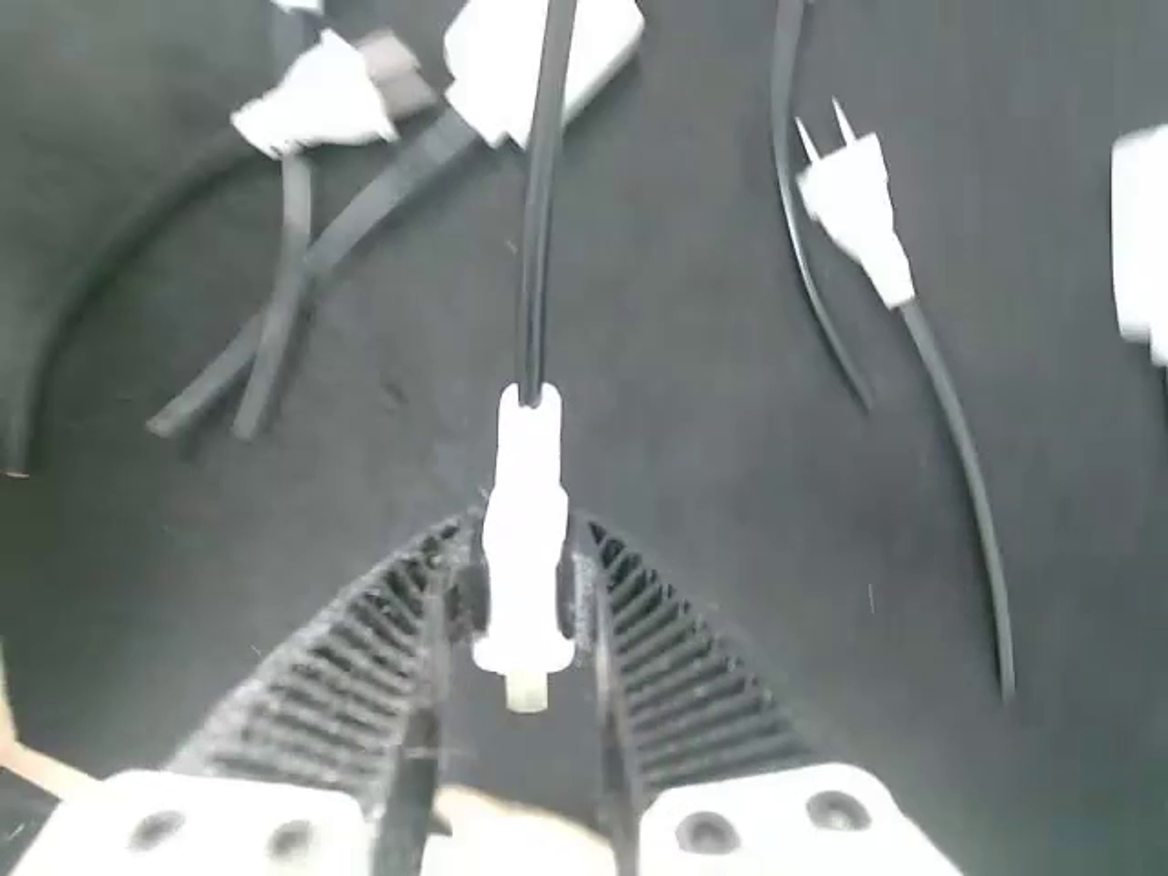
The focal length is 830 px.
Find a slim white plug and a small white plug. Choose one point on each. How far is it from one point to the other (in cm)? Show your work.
Slim white plug: pixel (526, 479), depth ≈ 12.2 cm
Small white plug: pixel (320, 101), depth ≈ 24.3 cm
Difference across the image ≈ 12.2 cm
Depth difference = 24.3 - 12.2 = 12.1 cm
Straight-line distance = √(difference across the image² + depth difference²) = √(12.2² + 12.1²) = 17.2 cm
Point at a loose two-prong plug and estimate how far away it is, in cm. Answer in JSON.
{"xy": [856, 199], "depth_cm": 25.3}
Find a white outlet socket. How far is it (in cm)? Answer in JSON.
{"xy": [500, 68], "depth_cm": 24.1}
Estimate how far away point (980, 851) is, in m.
0.264
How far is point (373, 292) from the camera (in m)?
0.256
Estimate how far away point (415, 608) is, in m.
0.106
